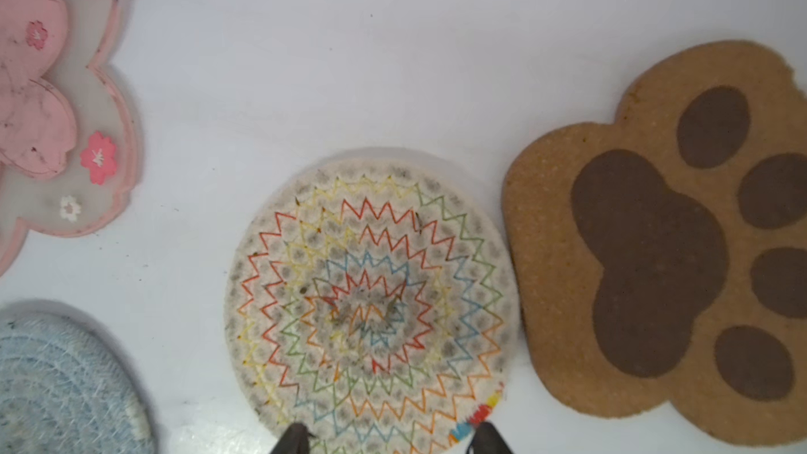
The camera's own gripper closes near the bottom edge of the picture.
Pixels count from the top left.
Is the woven coaster at column 368, row 310 higher or lower than the gripper's aim point in the wrist camera, and by what distance?
Answer: Nudge it 0.2 in up.
How far must the fingertips go to be at the paw-print coaster at column 713, row 233?
Answer: That's about 4.6 in.
What lateral offset do the fingertips have to make up to be aligned with the woven coaster at column 368, row 310?
Answer: 0.2 in left or so.
Suppose you drive the end effector forward by 3 in. Would you still come up short of the woven coaster at column 368, row 310?
Answer: no
